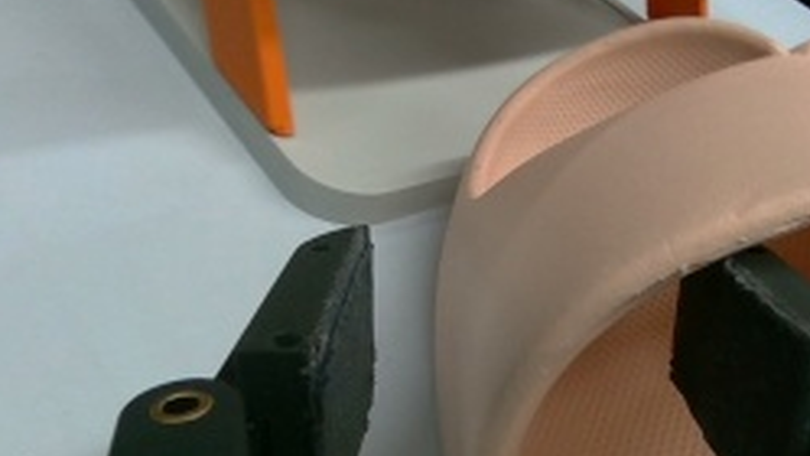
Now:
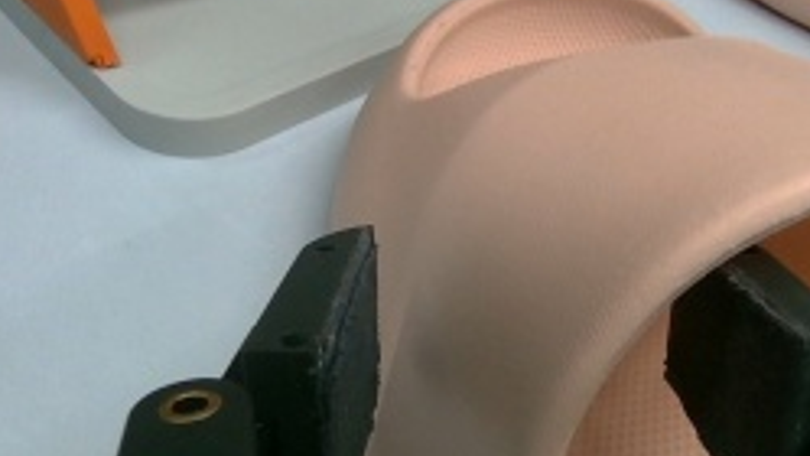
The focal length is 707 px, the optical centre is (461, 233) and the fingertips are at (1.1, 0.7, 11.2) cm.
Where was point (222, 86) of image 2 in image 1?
[372, 168]
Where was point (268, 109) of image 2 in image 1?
[407, 194]
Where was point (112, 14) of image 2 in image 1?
[292, 93]
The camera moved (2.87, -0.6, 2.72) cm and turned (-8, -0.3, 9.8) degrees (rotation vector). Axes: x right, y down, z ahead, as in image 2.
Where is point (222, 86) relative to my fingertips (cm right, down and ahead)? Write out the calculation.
Same point in image 1: (372, 168)
Lens distortion: small
With the camera's turn undone = (372, 168) rotated by (8, 0.3, -9.8) degrees = (355, 83)
Disparity in x = 355 - 222 = 133 px
Pixels from centre = 355 - 461 = -106 px
Depth = (focal length * move right - pixels from centre * move ahead) / disparity = (707 * 2.87 - (-106) * 2.72) / 133 = (2029.09 - (-288.32)) / 133 = 2317.41 / 133 = 17.4 cm
Right of the camera = (x - centre x) * depth / focal length = (222 - 461) * 17.4 / 707 = -5.9 cm
Down from the camera = (y - centre y) * depth / focal length = (86 - 233) * 17.4 / 707 = -3.6 cm
From the fingertips = (right, down, depth) - fingertips = (-5.9, -3.6, 17.4) - (1.1, 0.7, 11.2) = (-7.0, -4.3, 6.2) cm
Between the fingers? no
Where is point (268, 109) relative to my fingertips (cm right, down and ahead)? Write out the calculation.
Same point in image 1: (407, 194)
Lens distortion: small
With the camera's turn undone = (407, 194) rotated by (8, 0.3, -9.8) degrees = (395, 104)
Disparity in x = 395 - 268 = 127 px
Pixels from centre = 395 - 461 = -66 px
Depth = (focal length * move right - pixels from centre * move ahead) / disparity = (707 * 2.87 - (-66) * 2.72) / 127 = (2029.09 - (-179.52)) / 127 = 2208.61 / 127 = 17.4 cm
Right of the camera = (x - centre x) * depth / focal length = (268 - 461) * 17.4 / 707 = -4.7 cm
Down from the camera = (y - centre y) * depth / focal length = (109 - 233) * 17.4 / 707 = -3.1 cm
From the fingertips = (right, down, depth) - fingertips = (-4.7, -3.1, 17.4) - (1.1, 0.7, 11.2) = (-5.8, -3.8, 6.2) cm
Between the fingers? no
